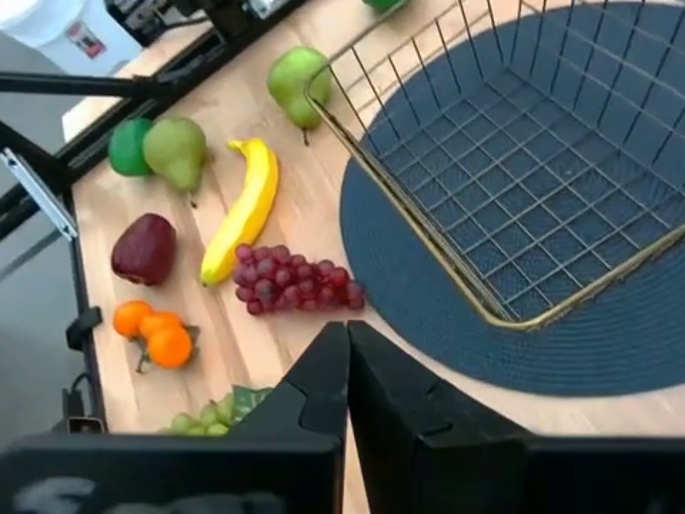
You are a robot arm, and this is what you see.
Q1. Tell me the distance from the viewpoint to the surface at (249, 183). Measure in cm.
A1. Roughly 51 cm

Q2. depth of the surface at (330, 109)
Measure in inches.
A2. Roughly 22 in

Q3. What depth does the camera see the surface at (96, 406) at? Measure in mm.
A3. Roughly 502 mm

